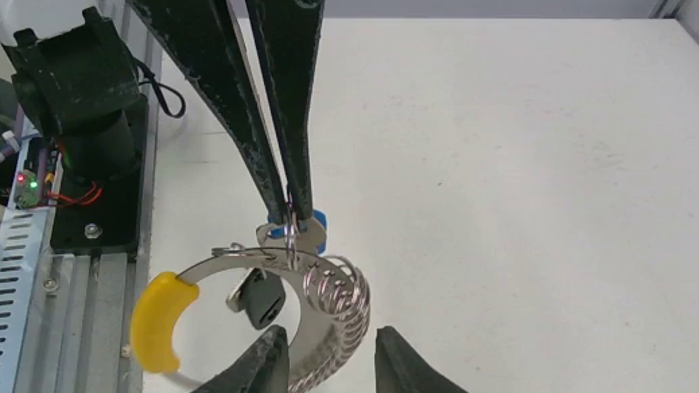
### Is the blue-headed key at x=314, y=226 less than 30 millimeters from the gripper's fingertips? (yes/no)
no

